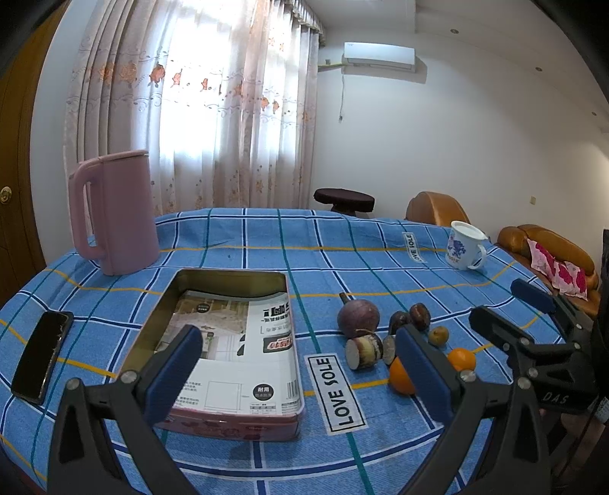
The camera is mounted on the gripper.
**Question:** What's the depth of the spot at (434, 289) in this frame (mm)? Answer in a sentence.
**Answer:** The range from the camera to the spot at (434, 289) is 374 millimeters.

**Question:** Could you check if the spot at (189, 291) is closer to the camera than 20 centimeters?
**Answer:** no

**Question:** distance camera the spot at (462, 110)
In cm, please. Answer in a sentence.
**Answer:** The range from the camera to the spot at (462, 110) is 168.9 centimeters.

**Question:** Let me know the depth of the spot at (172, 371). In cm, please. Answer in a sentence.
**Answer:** The z-distance from the camera to the spot at (172, 371) is 7.6 centimeters.

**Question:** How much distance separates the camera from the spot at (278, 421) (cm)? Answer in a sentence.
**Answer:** Looking through the camera, the spot at (278, 421) is about 12.9 centimeters away.

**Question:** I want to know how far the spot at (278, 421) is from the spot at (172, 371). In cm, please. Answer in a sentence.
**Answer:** The segment joining the spot at (278, 421) and the spot at (172, 371) has a length of 9.0 centimeters.

